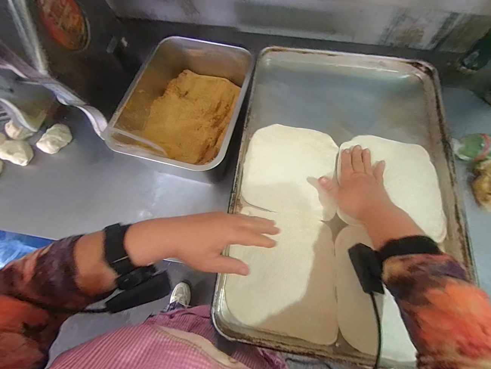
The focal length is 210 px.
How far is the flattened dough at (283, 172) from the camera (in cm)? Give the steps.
Edges: (242, 172), (334, 172)
Physical span ~ 18.4 cm
Span in pixels = 334 - 242 = 92 px
Depth = focal length * physical span / span in pixels = 210 * 18.4 / 92 = 42.0 cm
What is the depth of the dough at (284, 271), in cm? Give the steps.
Edges: (281, 214), (281, 334)
Physical span ~ 20.7 cm
Span in pixels = 334 - 214 = 120 px
Depth = focal length * physical span / span in pixels = 210 * 20.7 / 120 = 36.2 cm
